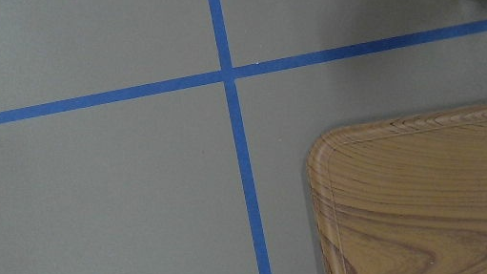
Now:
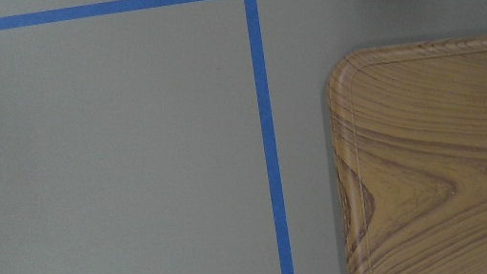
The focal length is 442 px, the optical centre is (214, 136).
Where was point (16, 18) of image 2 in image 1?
[13, 112]
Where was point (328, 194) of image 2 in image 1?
[313, 266]
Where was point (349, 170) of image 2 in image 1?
[331, 245]
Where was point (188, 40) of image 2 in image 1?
[174, 126]
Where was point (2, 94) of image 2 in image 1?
[1, 184]
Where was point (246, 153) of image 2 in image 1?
[233, 230]
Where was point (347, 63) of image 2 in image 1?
[323, 143]
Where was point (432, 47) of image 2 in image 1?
[402, 124]
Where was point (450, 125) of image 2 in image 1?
[424, 198]
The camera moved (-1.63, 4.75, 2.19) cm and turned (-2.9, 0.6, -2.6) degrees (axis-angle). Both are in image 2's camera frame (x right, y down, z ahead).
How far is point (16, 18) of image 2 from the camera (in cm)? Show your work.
Match in image 1: (13, 112)
Lens distortion: small
With the camera's turn undone = (13, 112) rotated by (2.9, -0.6, 2.6) degrees = (8, 80)
Shift in y = 80 - 18 = 62 px
Pixels from centre = 80 - 136 = -56 px
Depth = (focal length * move down - pixels from centre * move ahead) / shift = (442 * 4.75 - (-56) * 2.19) / 62 = (2099.5 - (-122.64)) / 62 = 2222.14 / 62 = 35.8 cm
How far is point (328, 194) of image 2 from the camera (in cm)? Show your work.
Match in image 1: (313, 266)
Lens distortion: small
With the camera's turn undone = (313, 266) rotated by (2.9, -0.6, 2.6) degrees = (301, 246)
Shift in y = 246 - 194 = 52 px
Pixels from centre = 246 - 136 = 110 px
Depth = (focal length * move down - pixels from centre * move ahead) / shift = (442 * 4.75 - 110 * 2.19) / 52 = (2099.5 - 240.9) / 52 = 1858.6 / 52 = 35.7 cm
